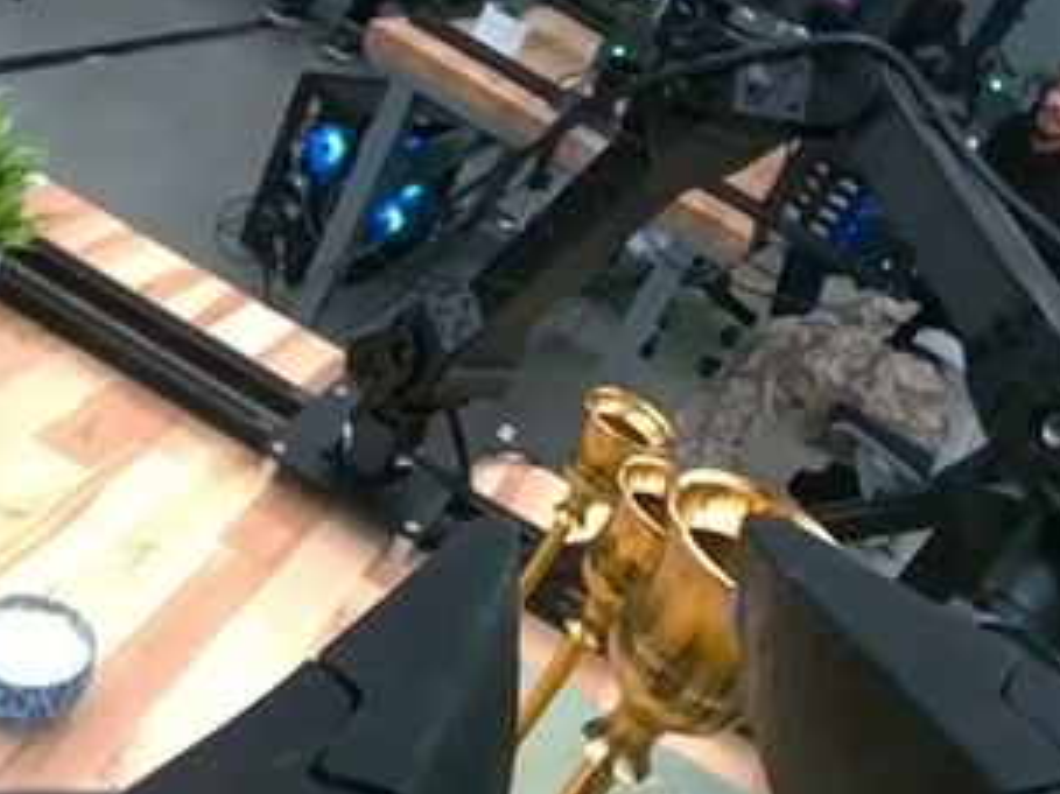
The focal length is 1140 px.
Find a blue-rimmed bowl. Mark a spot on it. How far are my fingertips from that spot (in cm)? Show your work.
Where the fingertips would meet: pixel (638, 575), depth ≈ 11.0 cm
Blue-rimmed bowl: pixel (22, 659), depth ≈ 55.0 cm
Ahead = object depth - fingertip depth = 55.0 - 11.0 = 44.0 cm
Right of the fingertips ≈ -25.9 cm
Down from the fingertips ≈ 11.9 cm
Straight-line distance = √(ahead² + right² + down²) = √(44.0² + (-25.9)² + 11.9²) = 52.4 cm
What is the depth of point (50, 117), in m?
3.364
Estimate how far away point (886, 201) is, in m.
0.535
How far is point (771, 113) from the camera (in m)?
0.559
